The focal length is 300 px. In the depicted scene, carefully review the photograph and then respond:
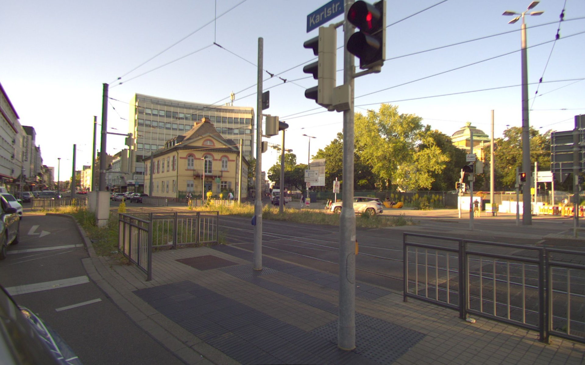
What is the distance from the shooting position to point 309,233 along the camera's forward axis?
12.3m

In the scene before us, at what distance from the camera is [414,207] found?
46.7m

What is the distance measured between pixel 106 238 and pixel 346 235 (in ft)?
27.7

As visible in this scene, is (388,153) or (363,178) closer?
(388,153)

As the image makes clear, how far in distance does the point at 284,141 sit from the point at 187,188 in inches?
1341

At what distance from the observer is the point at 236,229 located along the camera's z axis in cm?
1345

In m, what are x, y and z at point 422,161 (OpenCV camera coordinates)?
(27.03, -3.89, 61.06)

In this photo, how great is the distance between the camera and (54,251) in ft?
25.5

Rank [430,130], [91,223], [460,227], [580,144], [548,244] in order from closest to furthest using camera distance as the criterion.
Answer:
[548,244] → [91,223] → [460,227] → [580,144] → [430,130]

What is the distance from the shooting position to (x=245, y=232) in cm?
1254

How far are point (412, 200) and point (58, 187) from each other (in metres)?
47.3

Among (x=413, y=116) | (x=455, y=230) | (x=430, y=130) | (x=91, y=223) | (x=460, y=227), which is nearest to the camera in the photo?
(x=91, y=223)

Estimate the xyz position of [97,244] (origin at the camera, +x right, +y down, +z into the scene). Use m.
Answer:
(-5.25, 1.69, 8.39)

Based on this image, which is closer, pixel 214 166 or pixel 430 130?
pixel 214 166

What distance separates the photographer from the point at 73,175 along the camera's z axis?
32879 mm

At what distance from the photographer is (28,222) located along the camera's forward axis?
16.0 m

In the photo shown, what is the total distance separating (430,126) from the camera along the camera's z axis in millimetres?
72206

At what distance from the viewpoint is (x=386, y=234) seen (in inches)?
503

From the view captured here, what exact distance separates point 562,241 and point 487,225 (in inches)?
333

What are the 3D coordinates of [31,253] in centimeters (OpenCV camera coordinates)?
(-633, 173, 751)

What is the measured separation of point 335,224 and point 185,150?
3991cm

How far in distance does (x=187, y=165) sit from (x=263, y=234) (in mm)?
41946

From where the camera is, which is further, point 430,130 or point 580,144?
point 430,130
